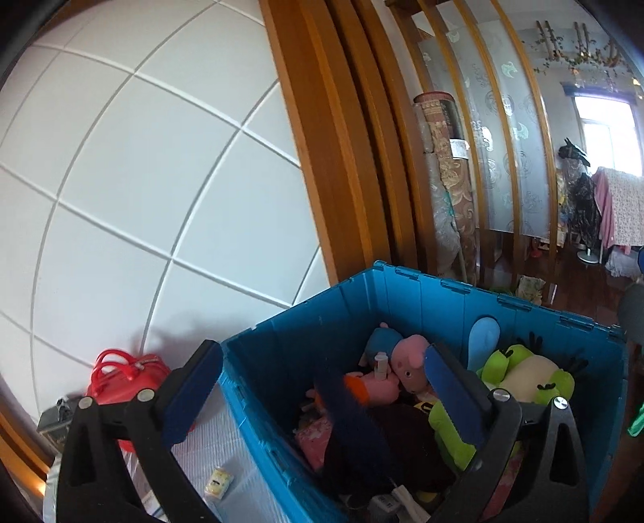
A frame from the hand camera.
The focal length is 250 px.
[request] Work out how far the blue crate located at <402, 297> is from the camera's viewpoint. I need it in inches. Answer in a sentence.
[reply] By my estimate, the blue crate located at <402, 297> is 20.1 in from the camera.
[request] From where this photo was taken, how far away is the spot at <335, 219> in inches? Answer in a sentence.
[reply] From where the picture was taken, the spot at <335, 219> is about 28.0 in away.
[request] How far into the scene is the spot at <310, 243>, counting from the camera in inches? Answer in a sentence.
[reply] By my estimate, the spot at <310, 243> is 31.8 in from the camera.
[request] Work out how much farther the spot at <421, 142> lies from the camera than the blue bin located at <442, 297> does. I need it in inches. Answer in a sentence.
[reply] The spot at <421, 142> is farther from the camera than the blue bin located at <442, 297> by 15.4 in.
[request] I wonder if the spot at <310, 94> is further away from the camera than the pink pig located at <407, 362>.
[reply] yep
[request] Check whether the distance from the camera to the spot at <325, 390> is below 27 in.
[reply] yep
